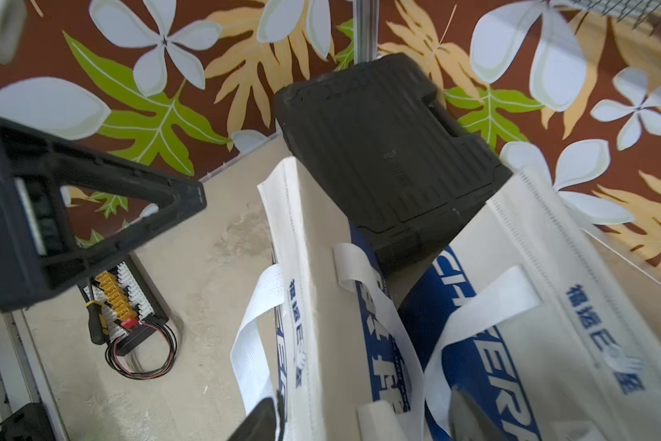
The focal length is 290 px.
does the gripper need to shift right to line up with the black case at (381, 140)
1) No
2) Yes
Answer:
2
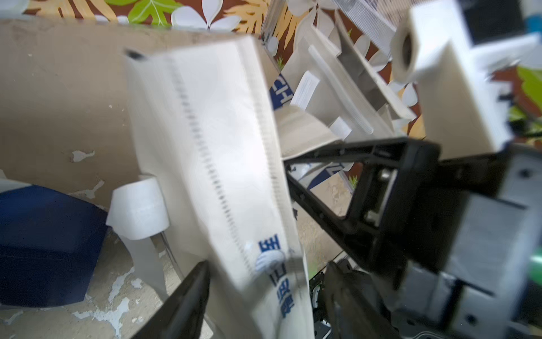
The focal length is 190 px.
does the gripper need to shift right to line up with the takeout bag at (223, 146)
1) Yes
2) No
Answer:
2
